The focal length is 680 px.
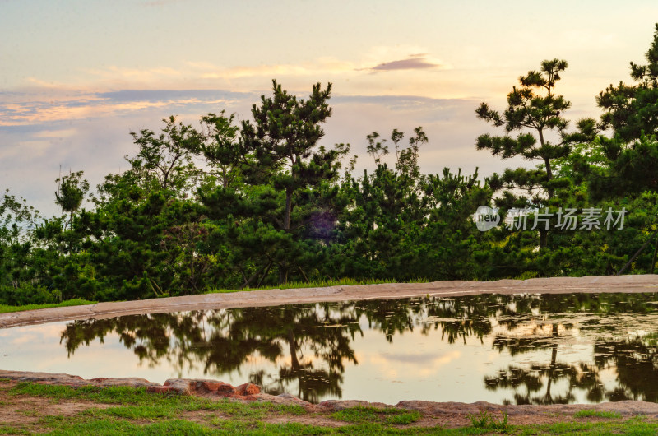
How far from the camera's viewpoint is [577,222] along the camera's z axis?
2348cm

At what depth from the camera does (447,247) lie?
22312mm

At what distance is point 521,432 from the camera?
19.7ft

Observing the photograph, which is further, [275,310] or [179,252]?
[179,252]

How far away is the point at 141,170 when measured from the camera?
3641 cm

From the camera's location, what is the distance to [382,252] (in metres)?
22.7

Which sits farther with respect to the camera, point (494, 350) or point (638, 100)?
point (638, 100)

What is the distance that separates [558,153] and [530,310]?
10595 mm

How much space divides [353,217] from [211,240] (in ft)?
16.1

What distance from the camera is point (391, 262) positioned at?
2223 cm

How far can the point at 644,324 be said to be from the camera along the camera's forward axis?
1249 cm

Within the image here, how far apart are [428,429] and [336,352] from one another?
510cm

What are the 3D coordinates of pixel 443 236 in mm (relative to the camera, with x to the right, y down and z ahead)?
(3791, 611, 22625)

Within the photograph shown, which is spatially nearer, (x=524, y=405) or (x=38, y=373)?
(x=524, y=405)

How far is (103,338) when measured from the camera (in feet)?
45.0

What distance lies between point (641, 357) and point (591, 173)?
1135 centimetres

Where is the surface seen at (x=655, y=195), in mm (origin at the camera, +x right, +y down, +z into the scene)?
(11817, -818, 24750)

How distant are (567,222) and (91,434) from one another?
2022 cm

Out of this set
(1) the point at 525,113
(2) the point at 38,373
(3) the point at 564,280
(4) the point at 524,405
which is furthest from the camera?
(1) the point at 525,113

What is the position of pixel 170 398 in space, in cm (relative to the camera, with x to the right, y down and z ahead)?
(-177, 202, 765)

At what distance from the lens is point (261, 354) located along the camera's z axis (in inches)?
447

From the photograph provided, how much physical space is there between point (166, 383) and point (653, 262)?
1749 centimetres

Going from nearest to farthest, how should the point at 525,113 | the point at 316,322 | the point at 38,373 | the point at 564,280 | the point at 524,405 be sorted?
the point at 524,405 → the point at 38,373 → the point at 316,322 → the point at 564,280 → the point at 525,113
